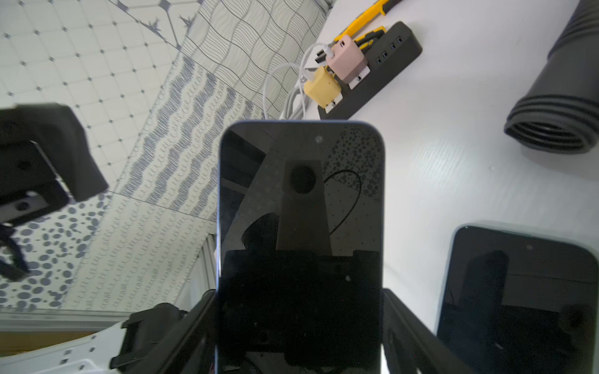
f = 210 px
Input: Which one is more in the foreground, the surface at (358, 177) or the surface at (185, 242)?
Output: surface at (358, 177)
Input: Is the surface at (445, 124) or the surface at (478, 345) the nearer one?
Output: surface at (478, 345)
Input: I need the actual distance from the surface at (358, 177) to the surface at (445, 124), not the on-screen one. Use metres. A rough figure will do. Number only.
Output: 0.20
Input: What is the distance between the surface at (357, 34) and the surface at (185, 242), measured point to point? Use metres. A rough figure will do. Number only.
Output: 0.67
